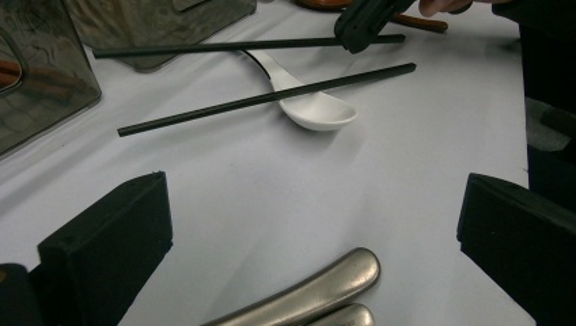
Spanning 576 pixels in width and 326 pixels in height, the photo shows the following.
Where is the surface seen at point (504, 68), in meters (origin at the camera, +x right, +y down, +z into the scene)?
(0.214, -0.094, 0.289)

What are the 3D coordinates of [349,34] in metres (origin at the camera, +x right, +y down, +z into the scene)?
(0.045, -0.094, 0.214)

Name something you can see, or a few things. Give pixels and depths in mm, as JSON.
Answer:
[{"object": "white ceramic spoon", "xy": [315, 113], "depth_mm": 196}]

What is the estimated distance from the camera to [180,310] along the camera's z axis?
0.391ft

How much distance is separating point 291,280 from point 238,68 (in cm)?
16.6

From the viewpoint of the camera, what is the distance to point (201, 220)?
0.479 feet

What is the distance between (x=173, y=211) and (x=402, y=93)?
0.195 m

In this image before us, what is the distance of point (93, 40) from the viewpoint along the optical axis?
21.6cm

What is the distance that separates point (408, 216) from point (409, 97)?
0.379ft

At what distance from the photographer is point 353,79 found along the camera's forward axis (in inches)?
8.87

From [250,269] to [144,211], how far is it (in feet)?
0.247

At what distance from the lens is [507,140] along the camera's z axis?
21.7 cm

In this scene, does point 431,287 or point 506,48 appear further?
point 506,48

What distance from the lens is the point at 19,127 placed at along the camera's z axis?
0.153 meters

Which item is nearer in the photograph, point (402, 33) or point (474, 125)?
point (474, 125)

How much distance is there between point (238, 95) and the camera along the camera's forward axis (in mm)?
211

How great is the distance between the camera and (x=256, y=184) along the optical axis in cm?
16.4

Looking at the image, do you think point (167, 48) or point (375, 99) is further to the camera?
point (375, 99)
